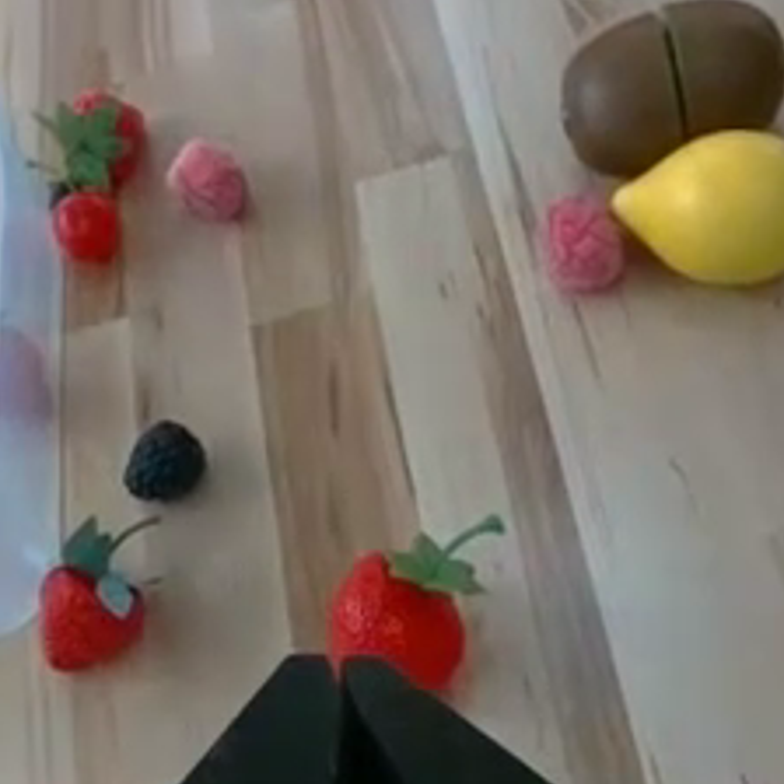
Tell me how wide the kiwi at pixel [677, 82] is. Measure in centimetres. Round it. 4
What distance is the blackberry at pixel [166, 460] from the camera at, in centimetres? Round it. 35
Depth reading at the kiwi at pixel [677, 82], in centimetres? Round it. 33
